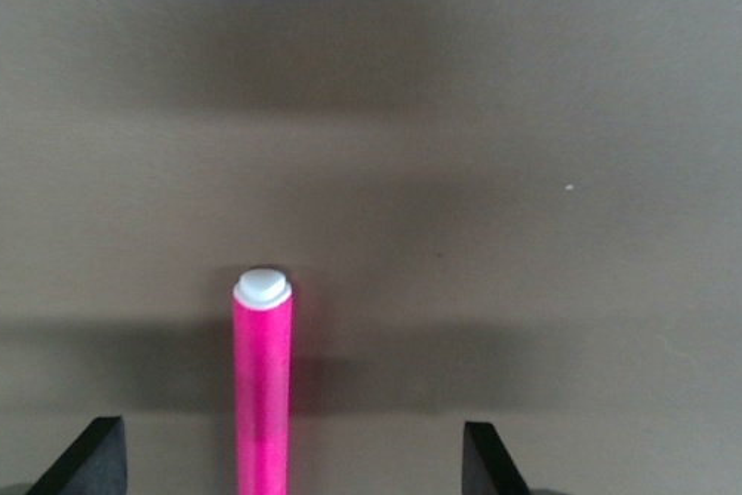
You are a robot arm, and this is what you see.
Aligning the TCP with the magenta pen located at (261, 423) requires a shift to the left.
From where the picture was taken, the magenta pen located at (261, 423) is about 17 cm away.
